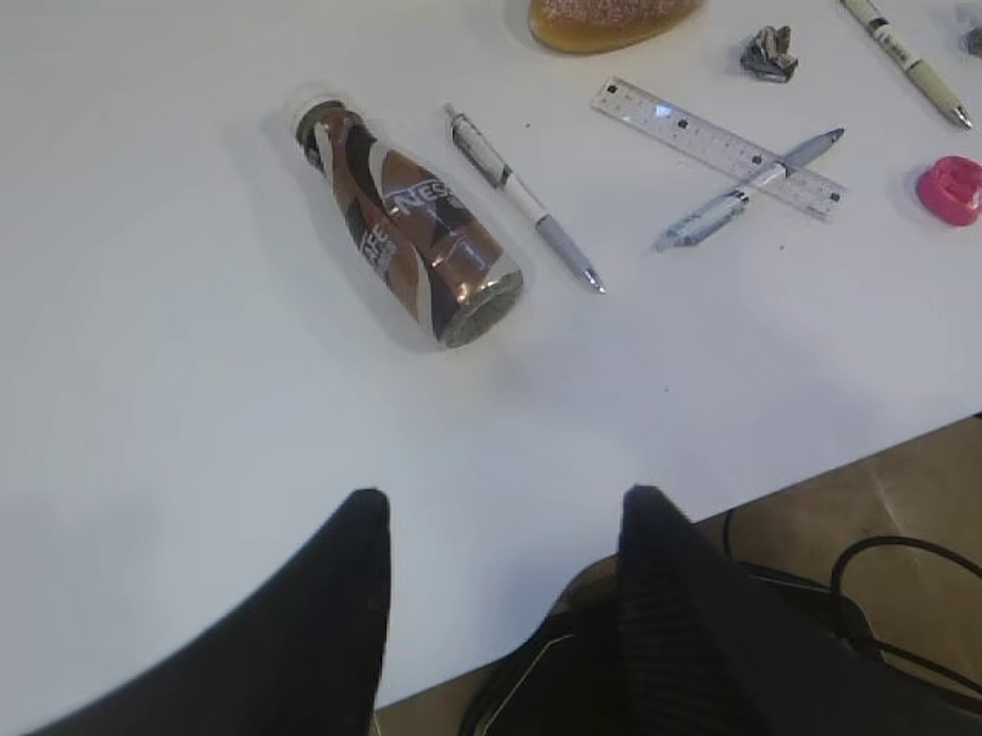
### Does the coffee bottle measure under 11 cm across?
Yep.

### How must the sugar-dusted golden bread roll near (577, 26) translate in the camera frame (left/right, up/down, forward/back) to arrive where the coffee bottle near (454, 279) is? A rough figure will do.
Left by 7 cm, down by 16 cm and back by 9 cm.

